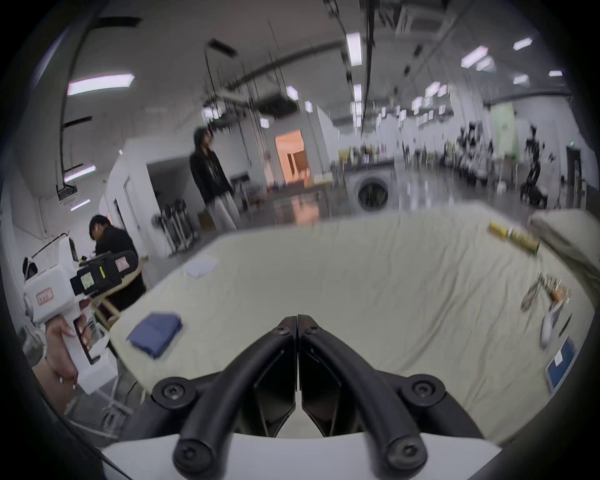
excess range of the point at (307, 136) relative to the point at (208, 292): 5.43 meters
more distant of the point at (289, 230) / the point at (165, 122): the point at (165, 122)
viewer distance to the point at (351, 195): 1.94 meters
